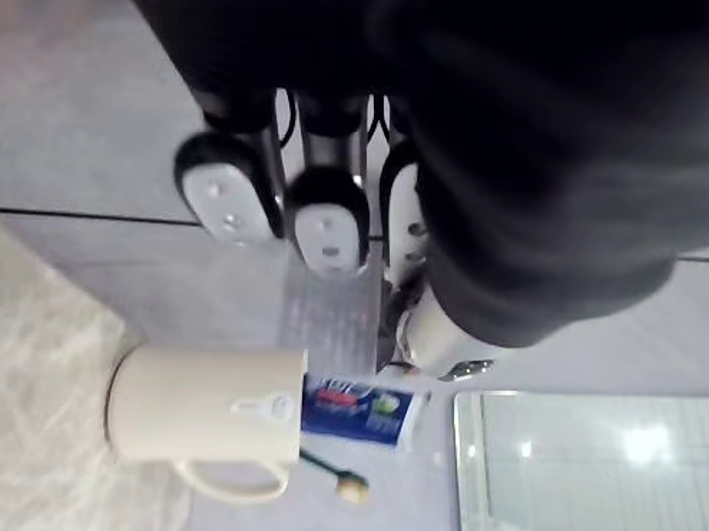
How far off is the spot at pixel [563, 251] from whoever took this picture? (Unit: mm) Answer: 66 millimetres.
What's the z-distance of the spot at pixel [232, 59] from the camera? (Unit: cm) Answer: 7.7 centimetres.
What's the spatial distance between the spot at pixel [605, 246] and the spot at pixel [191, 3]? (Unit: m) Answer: 0.072 metres.
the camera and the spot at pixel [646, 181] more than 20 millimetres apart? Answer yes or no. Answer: Yes.
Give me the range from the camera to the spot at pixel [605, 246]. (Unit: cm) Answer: 6.3 centimetres.
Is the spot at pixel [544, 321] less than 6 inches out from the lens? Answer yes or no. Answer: Yes.
